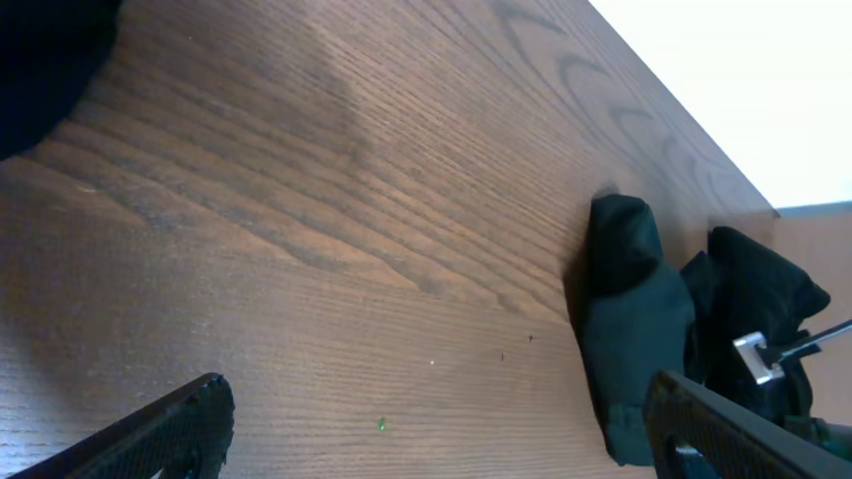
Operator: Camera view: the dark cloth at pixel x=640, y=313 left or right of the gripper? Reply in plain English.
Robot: For alignment with the dark cloth at pixel x=640, y=313, the direction of travel is right.
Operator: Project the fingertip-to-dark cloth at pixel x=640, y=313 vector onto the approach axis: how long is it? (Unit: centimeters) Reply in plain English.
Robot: Ignoring sideways offset, the dark cloth at pixel x=640, y=313 is ahead of the fingertips along the gripper's axis by 24.9 centimeters.
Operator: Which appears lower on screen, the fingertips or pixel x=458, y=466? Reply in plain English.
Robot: Pixel x=458, y=466 is lower in the picture.
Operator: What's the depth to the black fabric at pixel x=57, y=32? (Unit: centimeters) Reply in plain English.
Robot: The black fabric at pixel x=57, y=32 is at a depth of 16.3 centimeters.
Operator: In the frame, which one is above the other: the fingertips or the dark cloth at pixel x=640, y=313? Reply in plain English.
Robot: In the frame, the dark cloth at pixel x=640, y=313 is above the fingertips.
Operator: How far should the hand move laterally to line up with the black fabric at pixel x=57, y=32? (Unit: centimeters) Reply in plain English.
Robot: Laterally, the black fabric at pixel x=57, y=32 lies away from the gripper tips by 14.1 centimeters to the left.
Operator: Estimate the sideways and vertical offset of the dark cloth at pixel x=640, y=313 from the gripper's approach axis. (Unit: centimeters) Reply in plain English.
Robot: The in-plane displacement from the gripper axis to the dark cloth at pixel x=640, y=313 amounts to 19.1 centimeters to the right and 15.8 centimeters down.
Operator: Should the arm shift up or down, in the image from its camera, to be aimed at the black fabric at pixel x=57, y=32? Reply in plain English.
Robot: As shown by the wrist cam, the gripper reaches the black fabric at pixel x=57, y=32 in aim by moving up.
